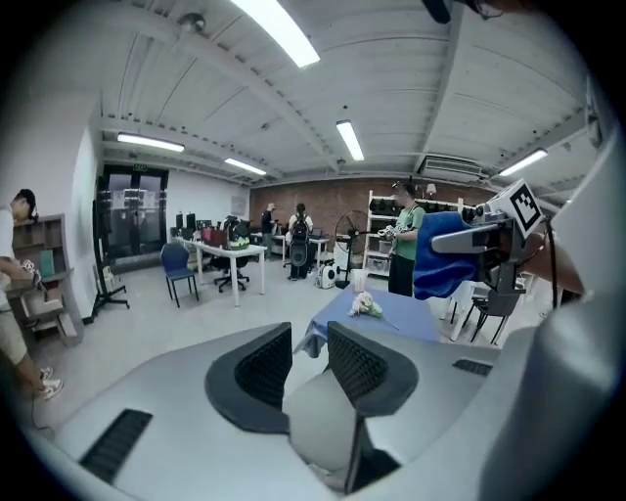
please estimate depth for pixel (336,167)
11.7 ft
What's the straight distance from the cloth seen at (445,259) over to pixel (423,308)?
3.0 ft
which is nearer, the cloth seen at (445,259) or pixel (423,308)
the cloth seen at (445,259)
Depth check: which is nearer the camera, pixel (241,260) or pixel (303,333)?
pixel (303,333)
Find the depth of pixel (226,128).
6.8 ft
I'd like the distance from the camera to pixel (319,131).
7.5 ft
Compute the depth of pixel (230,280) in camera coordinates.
8.1 ft
